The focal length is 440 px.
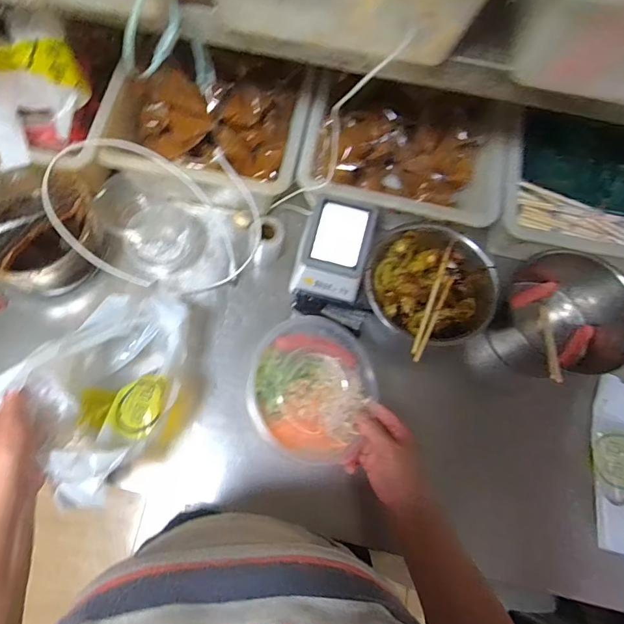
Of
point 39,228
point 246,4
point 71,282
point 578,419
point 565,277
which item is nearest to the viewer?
point 246,4

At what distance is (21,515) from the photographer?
0.39 metres

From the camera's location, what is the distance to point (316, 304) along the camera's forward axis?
25.67 inches

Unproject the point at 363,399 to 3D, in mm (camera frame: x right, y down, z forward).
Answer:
(59, 107, 544)

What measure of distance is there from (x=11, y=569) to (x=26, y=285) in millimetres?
365

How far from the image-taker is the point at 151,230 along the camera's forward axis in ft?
2.10

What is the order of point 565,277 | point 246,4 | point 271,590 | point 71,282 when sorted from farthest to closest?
1. point 565,277
2. point 71,282
3. point 246,4
4. point 271,590

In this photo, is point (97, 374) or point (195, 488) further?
point (195, 488)

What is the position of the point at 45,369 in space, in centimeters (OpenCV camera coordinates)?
(-29.8, 6.4, 45.4)

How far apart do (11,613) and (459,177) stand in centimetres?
77.0

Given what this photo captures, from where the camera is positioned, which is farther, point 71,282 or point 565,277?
point 565,277

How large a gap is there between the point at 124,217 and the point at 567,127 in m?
0.66

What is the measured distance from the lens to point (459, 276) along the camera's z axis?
0.70m

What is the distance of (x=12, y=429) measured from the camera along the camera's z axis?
0.40 metres

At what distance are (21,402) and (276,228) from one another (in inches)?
15.59

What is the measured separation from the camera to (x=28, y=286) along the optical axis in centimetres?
57.7

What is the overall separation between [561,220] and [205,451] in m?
1.11

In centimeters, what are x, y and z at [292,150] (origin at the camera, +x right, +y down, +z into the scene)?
(-3.2, -22.8, 62.9)

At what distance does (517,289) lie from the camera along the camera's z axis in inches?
29.93

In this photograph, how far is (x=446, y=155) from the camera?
68.1 centimetres

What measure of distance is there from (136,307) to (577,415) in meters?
0.64

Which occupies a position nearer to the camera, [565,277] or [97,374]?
[97,374]

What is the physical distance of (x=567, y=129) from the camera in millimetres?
692
